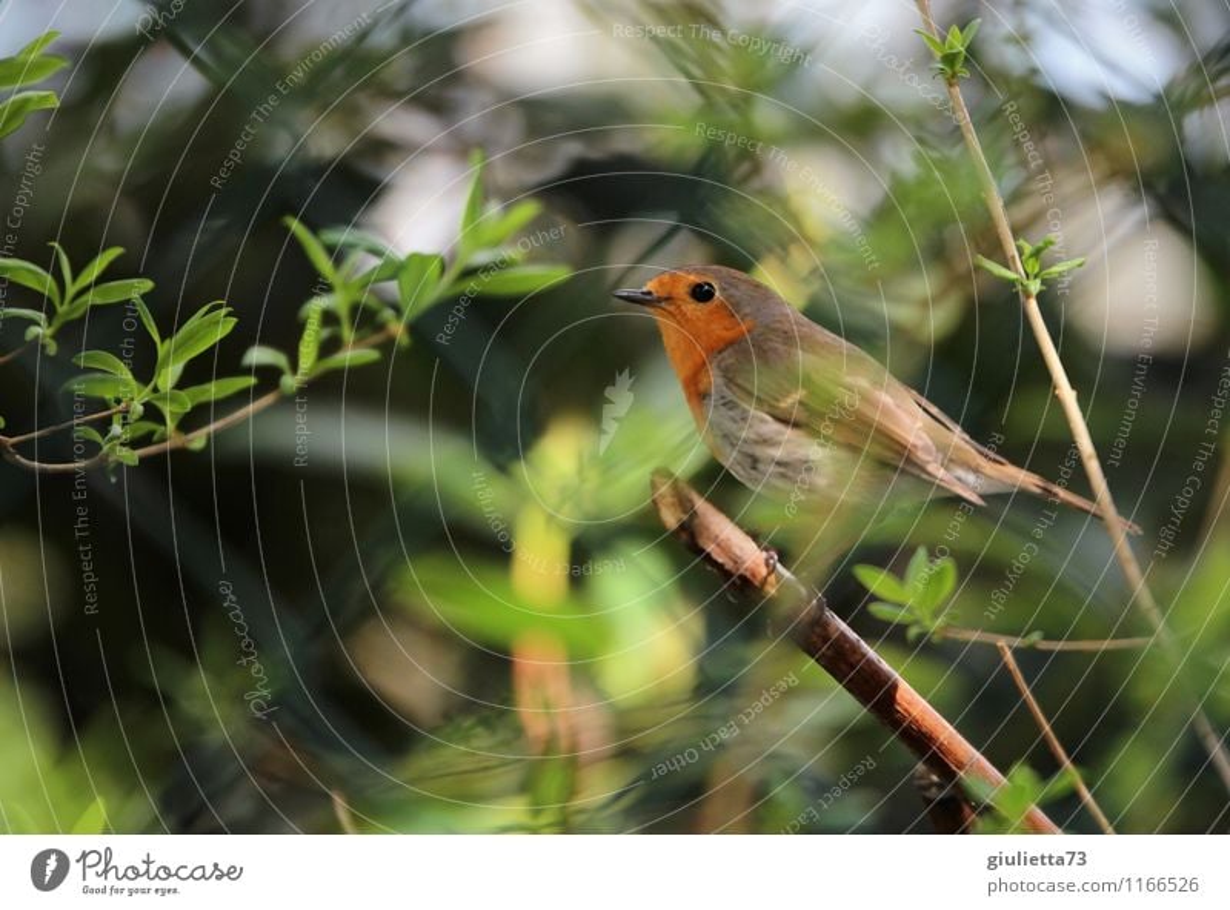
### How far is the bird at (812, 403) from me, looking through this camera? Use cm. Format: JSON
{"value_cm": 44.6}

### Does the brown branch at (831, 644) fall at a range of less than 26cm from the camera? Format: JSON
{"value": false}

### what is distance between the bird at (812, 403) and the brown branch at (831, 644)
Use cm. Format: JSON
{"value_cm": 5.6}

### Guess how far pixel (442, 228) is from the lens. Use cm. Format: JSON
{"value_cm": 43.2}

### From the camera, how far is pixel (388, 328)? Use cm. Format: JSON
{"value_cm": 43.0}

